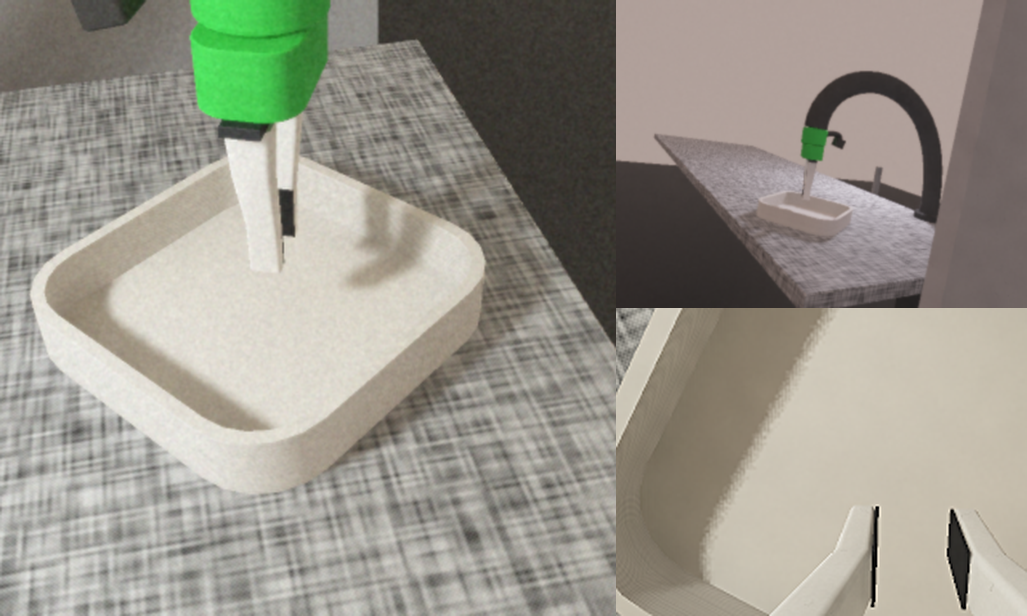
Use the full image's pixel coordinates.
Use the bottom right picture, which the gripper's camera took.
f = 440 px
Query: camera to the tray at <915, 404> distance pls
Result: 17cm
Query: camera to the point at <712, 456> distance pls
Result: 19cm
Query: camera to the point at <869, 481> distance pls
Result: 18cm
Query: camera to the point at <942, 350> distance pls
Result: 17cm
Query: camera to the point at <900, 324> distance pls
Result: 17cm
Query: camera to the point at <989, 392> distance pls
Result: 17cm
